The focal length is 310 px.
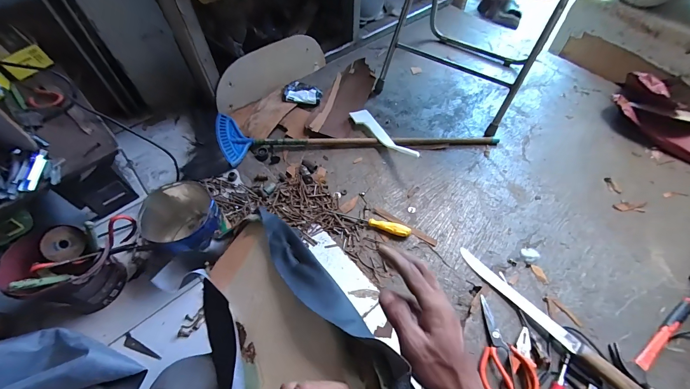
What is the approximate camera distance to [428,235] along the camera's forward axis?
788 millimetres

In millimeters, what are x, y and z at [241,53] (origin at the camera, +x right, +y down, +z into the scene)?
(-325, -445, 975)

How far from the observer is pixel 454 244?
77.5cm

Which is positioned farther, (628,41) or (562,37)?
(562,37)

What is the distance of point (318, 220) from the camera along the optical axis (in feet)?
2.618

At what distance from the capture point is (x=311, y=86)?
3.520ft

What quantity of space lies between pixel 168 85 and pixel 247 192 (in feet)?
1.496

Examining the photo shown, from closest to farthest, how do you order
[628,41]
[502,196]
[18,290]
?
1. [18,290]
2. [502,196]
3. [628,41]

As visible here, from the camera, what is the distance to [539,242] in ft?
2.546

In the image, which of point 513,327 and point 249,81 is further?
point 249,81

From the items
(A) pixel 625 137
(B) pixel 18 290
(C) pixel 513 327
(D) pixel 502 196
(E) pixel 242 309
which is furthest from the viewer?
(A) pixel 625 137

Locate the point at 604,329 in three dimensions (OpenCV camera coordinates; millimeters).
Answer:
(557, 289, 663)

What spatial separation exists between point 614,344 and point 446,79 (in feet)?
2.901

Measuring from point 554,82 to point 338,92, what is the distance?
78.7 cm

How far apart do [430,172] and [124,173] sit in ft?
2.813

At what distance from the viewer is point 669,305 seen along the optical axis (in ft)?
2.259

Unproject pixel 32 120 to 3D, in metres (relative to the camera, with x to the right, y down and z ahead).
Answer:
(-0.621, -0.146, 0.614)

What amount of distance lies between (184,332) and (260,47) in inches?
34.00

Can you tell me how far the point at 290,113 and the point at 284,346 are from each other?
2.667 feet

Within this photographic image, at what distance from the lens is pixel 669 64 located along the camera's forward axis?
1115mm

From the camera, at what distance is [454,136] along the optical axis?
97.2cm

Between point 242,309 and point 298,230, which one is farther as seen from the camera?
point 298,230

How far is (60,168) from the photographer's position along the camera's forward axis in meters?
0.574
